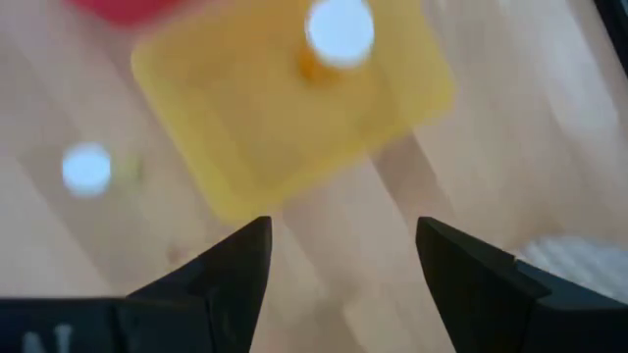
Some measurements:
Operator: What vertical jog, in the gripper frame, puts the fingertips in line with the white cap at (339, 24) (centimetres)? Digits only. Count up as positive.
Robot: 7.7
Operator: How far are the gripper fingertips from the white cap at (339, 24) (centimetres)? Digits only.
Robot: 15.0
